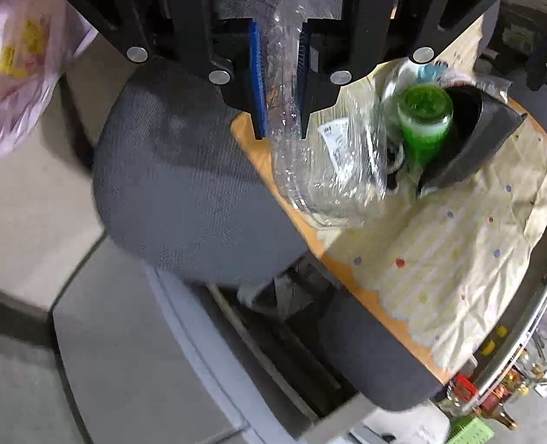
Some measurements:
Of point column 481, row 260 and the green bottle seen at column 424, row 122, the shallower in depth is the green bottle seen at column 424, row 122.
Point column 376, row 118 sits 26.4 cm from the camera.
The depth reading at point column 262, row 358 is 53.8 cm.
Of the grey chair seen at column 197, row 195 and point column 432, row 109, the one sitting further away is point column 432, row 109.
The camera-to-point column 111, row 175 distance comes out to 14.5 cm.
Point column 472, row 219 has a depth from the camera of 37.4 cm.
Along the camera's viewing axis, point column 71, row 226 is 59.2 cm out.
